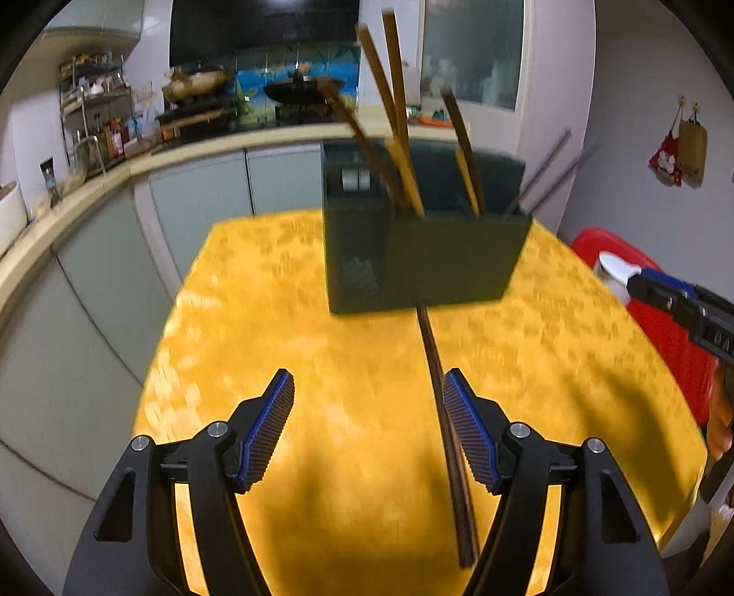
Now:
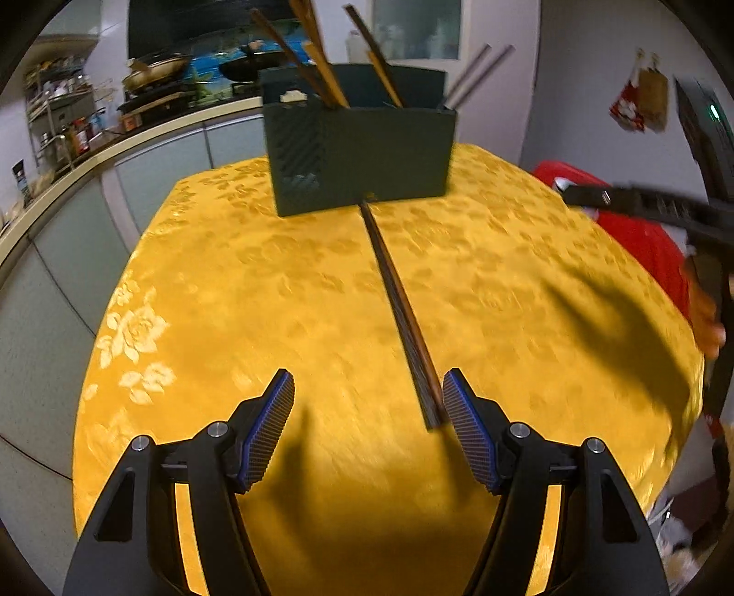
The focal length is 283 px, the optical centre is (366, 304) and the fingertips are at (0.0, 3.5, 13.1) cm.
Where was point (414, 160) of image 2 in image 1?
[480, 269]
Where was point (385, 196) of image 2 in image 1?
[444, 300]
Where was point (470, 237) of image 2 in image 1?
[522, 364]
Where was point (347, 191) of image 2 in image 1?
[406, 297]
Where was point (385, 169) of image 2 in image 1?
[449, 277]
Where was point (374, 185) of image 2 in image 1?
[435, 290]
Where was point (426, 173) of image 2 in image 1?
[489, 280]
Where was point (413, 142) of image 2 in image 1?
[483, 253]
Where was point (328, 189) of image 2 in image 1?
[388, 294]
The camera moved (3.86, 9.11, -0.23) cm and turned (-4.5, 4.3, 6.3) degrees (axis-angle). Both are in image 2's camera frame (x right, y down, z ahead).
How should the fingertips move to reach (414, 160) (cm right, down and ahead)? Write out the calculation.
Same point in image 1: (480, 269)
Lens distortion: too large to triangulate
Depth ≈ 28.4 cm
Right of the camera ≈ 5.4 cm
Down from the camera ≈ -16.1 cm
From the fingertips = (right, down, depth) - fingertips = (5.4, -16.1, 28.4) - (0.0, 3.5, 13.1) = (5.4, -19.6, 15.3) cm
Between the fingers? no
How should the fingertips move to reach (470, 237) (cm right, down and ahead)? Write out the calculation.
Same point in image 1: (522, 364)
Lens distortion: too large to triangulate
Depth ≈ 26.8 cm
Right of the camera ≈ 10.6 cm
Down from the camera ≈ -6.8 cm
From the fingertips = (right, down, depth) - fingertips = (10.6, -6.8, 26.8) - (0.0, 3.5, 13.1) = (10.6, -10.3, 13.7) cm
Between the fingers? no
